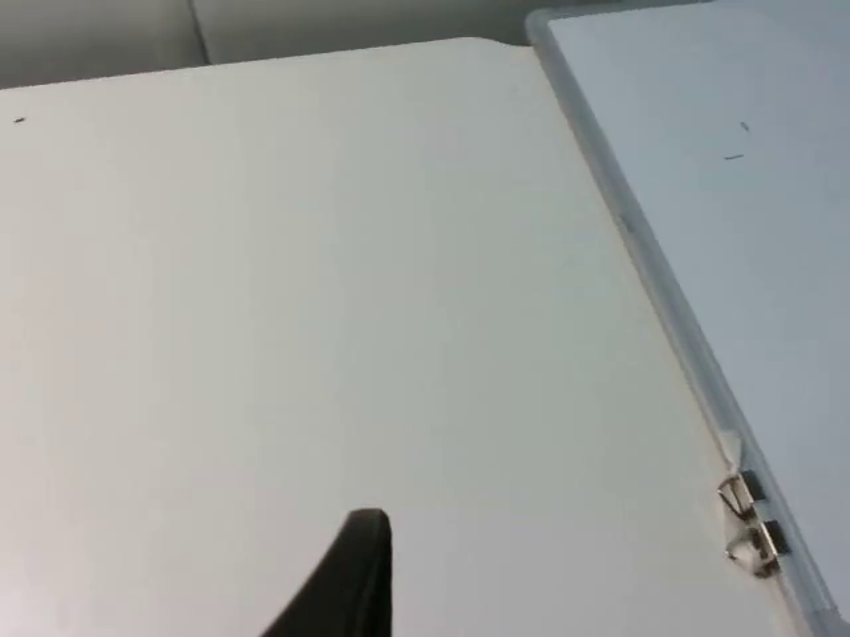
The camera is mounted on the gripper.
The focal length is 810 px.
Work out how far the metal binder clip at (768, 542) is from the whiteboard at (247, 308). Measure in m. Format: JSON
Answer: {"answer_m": 0.339}
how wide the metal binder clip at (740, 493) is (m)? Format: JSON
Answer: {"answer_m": 0.023}
